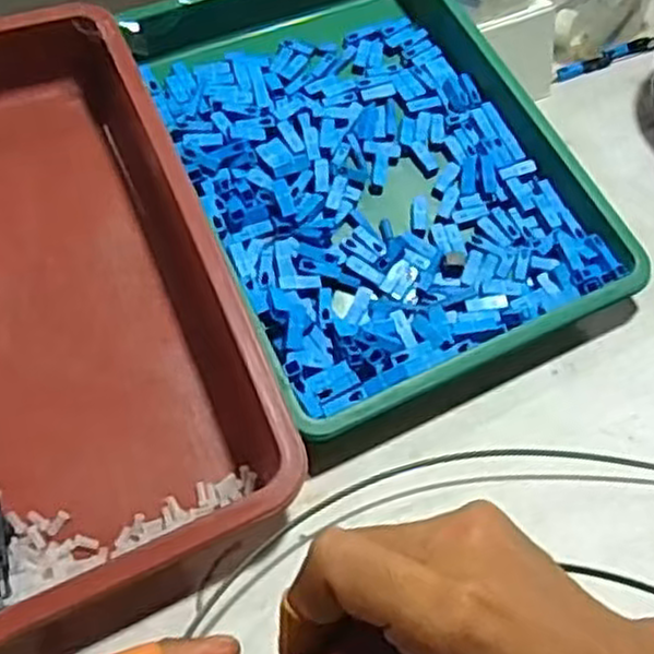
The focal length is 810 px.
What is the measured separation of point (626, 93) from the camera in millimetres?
667

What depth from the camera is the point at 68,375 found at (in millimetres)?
459

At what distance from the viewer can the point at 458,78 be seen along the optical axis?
55.3 cm

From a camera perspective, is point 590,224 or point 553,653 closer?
point 553,653

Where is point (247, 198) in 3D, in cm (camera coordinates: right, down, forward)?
(-4.9, -7.9, 49.4)

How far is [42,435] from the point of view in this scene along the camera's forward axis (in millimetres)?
443

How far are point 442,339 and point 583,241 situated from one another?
0.117 metres

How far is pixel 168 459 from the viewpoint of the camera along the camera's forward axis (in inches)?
17.39

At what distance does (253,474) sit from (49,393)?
0.395ft

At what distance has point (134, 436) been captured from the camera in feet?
1.470

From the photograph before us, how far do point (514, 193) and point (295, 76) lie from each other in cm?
17.1

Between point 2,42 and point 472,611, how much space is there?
1.456ft

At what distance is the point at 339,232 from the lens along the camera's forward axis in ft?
1.638

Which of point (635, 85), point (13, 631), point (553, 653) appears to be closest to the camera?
point (553, 653)

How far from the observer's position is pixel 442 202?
51.7 cm

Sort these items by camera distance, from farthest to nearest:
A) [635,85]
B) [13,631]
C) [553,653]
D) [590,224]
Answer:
[635,85] > [590,224] > [13,631] > [553,653]

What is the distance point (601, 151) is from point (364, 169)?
0.703 feet

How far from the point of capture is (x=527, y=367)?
0.471m

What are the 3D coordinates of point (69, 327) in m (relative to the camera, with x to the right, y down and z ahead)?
(-0.146, -0.001, 0.471)

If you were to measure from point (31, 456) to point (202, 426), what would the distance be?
8.7cm

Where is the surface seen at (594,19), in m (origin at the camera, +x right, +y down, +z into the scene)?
(0.248, -0.284, 0.713)

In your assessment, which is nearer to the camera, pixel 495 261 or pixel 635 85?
pixel 495 261
